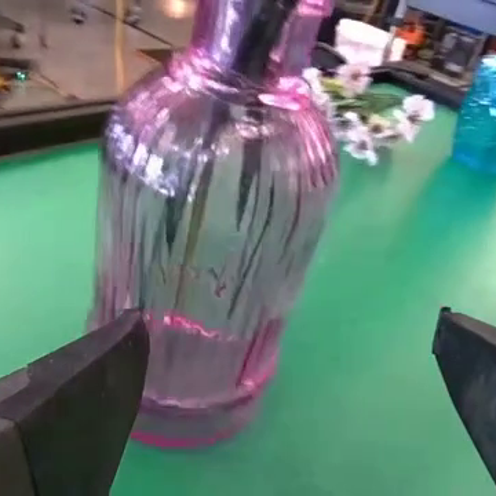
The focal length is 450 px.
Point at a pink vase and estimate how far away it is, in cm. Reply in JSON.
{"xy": [211, 219], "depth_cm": 10.8}
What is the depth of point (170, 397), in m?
0.14
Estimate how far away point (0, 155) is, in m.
0.25
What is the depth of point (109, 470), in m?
0.09
